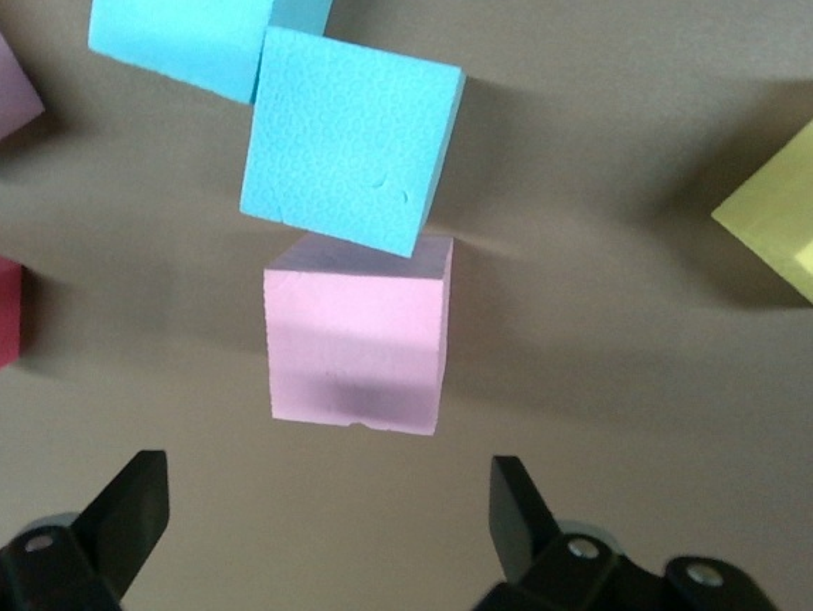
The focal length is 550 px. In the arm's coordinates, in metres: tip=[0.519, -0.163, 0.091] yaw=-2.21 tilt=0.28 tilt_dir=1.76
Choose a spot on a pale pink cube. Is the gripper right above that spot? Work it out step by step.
Pale pink cube: pixel (359, 350)
Spot straight below the gripper: (356, 415)
Offset right in the picture ≈ 0.002 m
Offset up in the picture ≈ 0.026 m
Picture right, in the arm's axes = (cos(yaw), sin(yaw)) = (cos(-2.21), sin(-2.21)) = (-0.597, -0.803)
Picture up, in the arm's axes = (-sin(yaw), cos(yaw)) = (0.803, -0.597)
Move = offset right × picture right + offset up × picture up = 0.002 × (-0.597, -0.803) + 0.026 × (0.803, -0.597) = (0.020, -0.017) m
Goal = tip + move = (0.519, -0.163) + (0.020, -0.017) = (0.539, -0.180) m
Distance to move = √(0.020² + (-0.017)²) = 0.026 m
Lined up (within 0.02 m)? 0.026 ≥ 0.02, so no
